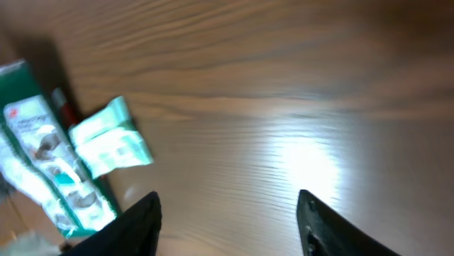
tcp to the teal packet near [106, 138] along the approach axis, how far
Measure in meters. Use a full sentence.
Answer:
The forward distance from the fingertips along the approach axis to the teal packet near [106, 138] is 0.179 meters.
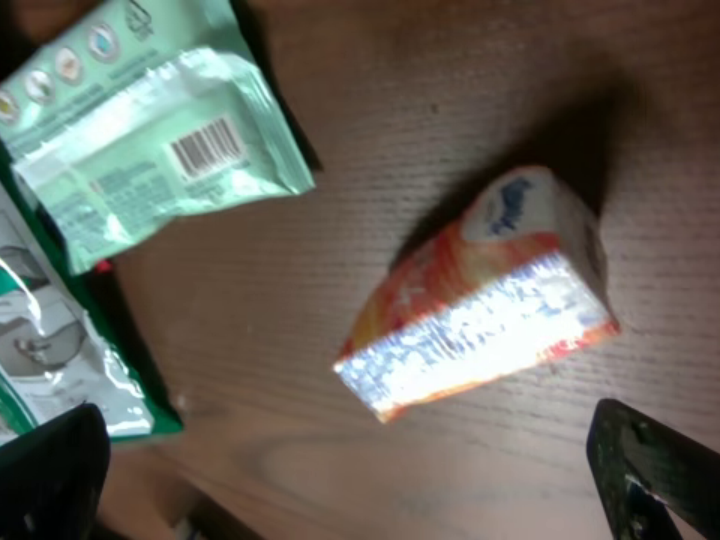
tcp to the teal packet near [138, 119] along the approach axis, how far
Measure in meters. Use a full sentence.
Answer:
The forward distance from the fingertips along the approach axis to the teal packet near [138, 119] is 0.100 meters.
